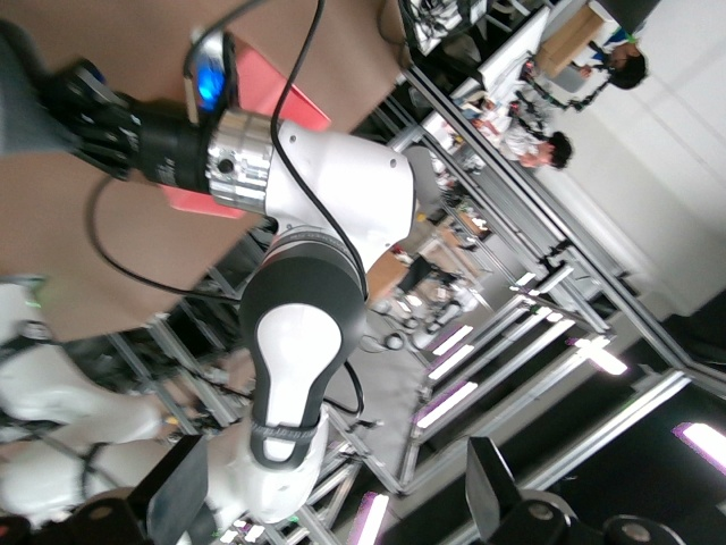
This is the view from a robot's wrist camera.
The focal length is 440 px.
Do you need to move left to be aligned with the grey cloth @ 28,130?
Yep
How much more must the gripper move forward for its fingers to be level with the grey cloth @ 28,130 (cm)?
20.7 cm
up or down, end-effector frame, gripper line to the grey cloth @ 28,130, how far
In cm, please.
Up: 16.5 cm
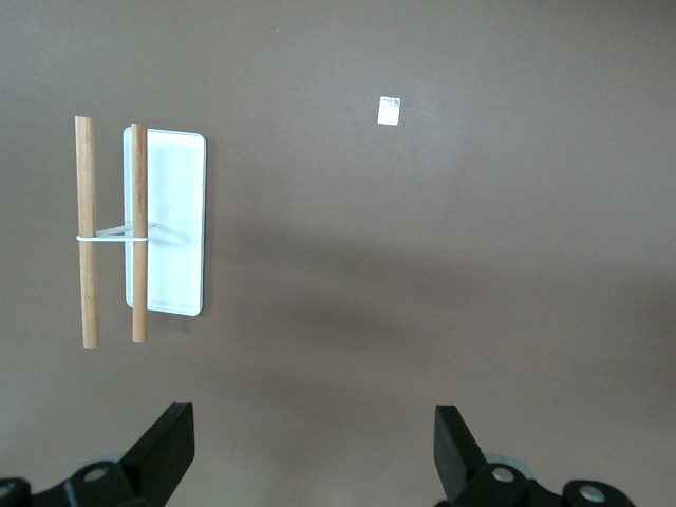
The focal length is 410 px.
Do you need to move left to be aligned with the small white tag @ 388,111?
Nope
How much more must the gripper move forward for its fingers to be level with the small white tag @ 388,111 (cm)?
34.2 cm
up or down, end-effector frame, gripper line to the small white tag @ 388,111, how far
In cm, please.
Up: 20.8 cm
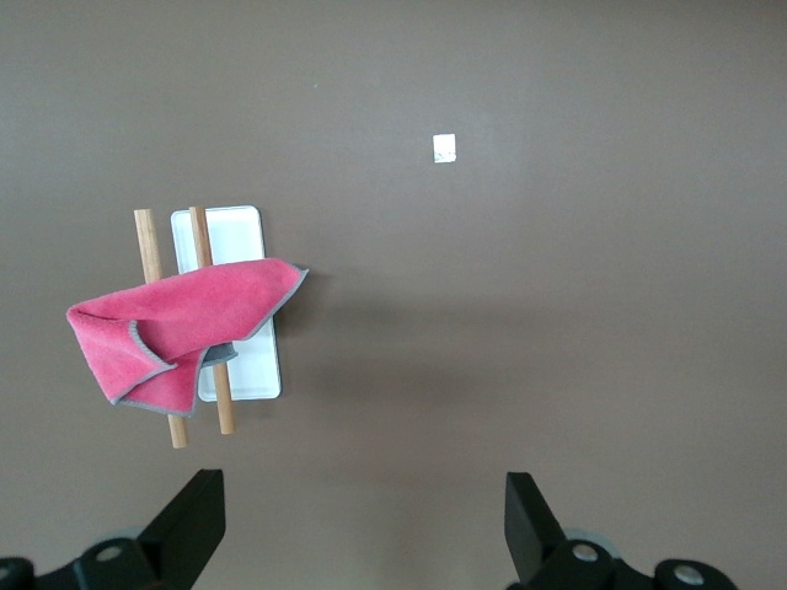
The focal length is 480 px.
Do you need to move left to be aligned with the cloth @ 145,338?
Yep
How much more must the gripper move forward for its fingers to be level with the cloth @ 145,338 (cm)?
27.7 cm
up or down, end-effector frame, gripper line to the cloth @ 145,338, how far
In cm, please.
Up: 0.2 cm
